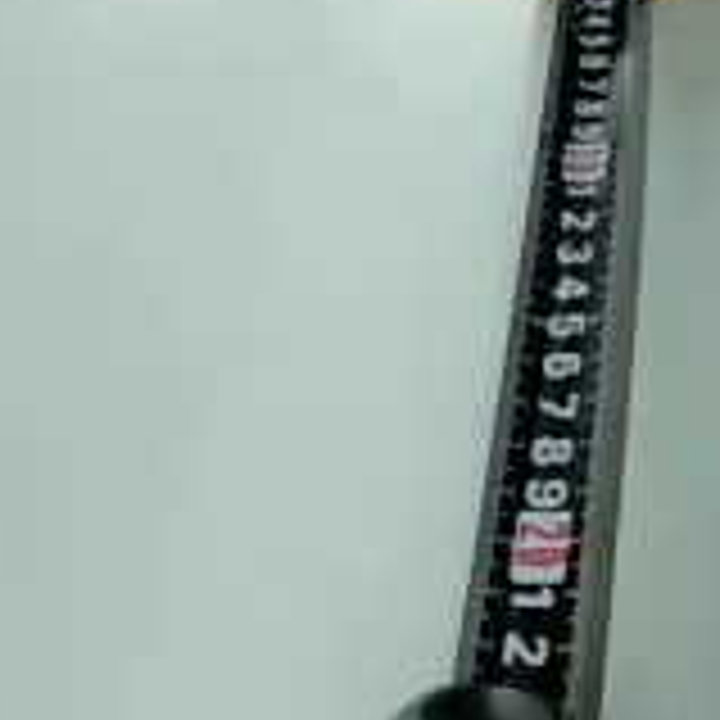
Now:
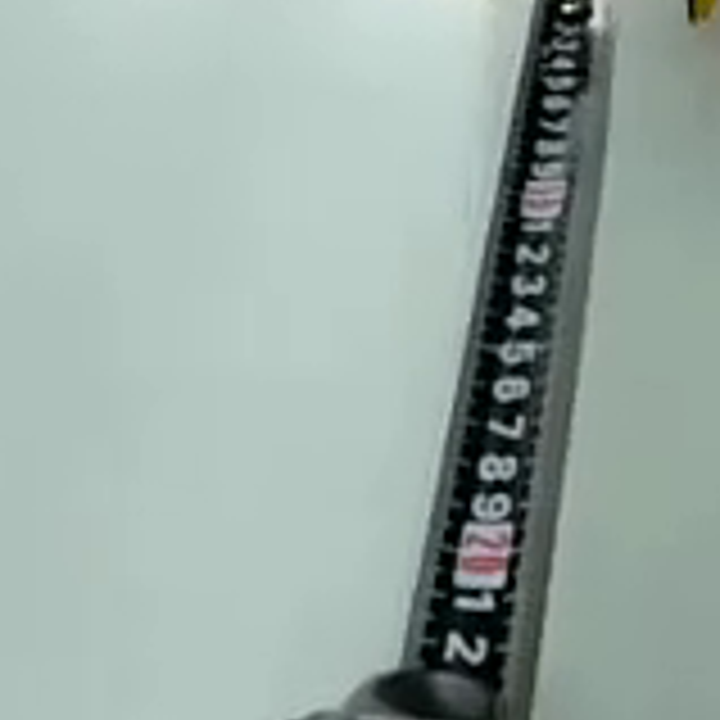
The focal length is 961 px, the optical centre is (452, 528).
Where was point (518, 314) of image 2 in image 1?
[566, 285]
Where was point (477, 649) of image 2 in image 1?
[538, 651]
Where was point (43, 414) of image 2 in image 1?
[66, 419]
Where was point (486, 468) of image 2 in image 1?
[540, 452]
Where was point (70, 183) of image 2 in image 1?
[87, 179]
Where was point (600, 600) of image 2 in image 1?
[665, 589]
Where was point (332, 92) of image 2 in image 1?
[356, 70]
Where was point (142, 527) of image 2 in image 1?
[173, 533]
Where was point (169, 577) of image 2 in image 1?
[203, 585]
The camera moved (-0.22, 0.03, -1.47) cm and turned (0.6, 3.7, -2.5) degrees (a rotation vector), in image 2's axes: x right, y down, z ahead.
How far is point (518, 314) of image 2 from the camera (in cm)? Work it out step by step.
In image 1: (566, 285)
Lens distortion: small
Corrected for the turn = (566, 285) rotated by (-0.6, -3.7, 2.5) degrees = (513, 301)
Parallax in y = 301 − 314 = -13 px
Pixels from centre = 301 − 528 = -227 px
Depth = (focal length × move down − pixels from centre × move ahead) / parallax = (961 × 0.03 − (-227) × (-1.47)) / (-13) = (28.83 − 333.69) / (-13) = -304.86 / (-13) = 23.5 cm
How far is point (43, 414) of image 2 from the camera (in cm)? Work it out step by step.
In image 1: (66, 419)
Lens distortion: too large to triangulate
Depth by eye ≈ 21.9 cm
